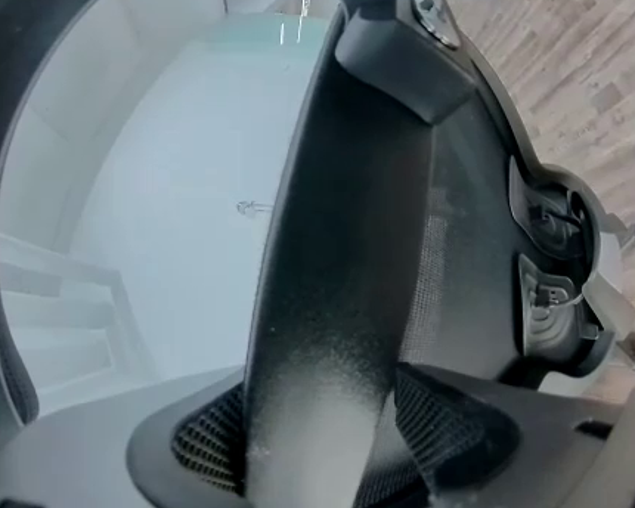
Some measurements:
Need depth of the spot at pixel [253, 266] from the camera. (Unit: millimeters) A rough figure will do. I'd say 1063 mm.
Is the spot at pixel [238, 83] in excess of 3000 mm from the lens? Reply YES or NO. NO
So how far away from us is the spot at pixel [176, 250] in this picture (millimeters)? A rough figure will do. Its depth is about 1061 mm.
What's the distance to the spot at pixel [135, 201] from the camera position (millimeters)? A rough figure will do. Estimated at 1117 mm.
